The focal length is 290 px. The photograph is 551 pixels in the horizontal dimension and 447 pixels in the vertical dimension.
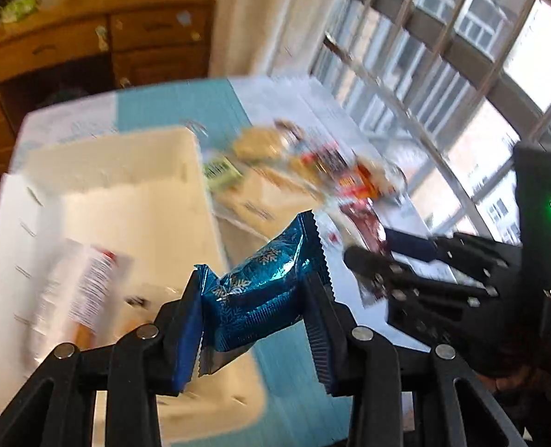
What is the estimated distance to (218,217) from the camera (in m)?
0.35

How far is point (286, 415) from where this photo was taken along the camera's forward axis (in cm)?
25.6

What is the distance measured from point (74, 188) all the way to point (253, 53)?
0.44 meters

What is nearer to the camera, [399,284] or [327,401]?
[399,284]

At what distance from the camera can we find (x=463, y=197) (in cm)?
42.7

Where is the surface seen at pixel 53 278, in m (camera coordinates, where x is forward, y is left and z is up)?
(0.229, 0.230, -0.062)

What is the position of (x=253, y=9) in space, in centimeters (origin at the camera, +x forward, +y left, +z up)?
(44.2, 3.3, 41.8)

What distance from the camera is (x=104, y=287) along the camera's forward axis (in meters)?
0.26

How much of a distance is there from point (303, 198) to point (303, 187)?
21 mm

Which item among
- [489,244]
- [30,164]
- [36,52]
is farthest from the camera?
[36,52]

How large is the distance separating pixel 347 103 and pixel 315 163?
0.39 meters

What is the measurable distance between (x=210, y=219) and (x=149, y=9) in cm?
83.2

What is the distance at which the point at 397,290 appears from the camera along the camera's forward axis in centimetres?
14.3

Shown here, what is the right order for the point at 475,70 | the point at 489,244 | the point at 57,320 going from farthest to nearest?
the point at 475,70, the point at 57,320, the point at 489,244

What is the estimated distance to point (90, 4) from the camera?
0.58 metres

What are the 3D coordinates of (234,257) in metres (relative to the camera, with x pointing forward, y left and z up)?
(0.326, 0.047, -0.039)

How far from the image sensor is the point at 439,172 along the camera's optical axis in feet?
1.61

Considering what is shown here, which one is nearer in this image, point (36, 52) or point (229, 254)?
point (229, 254)

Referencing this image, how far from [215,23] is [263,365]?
0.94 metres

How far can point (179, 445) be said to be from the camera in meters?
0.21

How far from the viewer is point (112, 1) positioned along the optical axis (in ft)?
1.97

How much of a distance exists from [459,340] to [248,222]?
247 millimetres
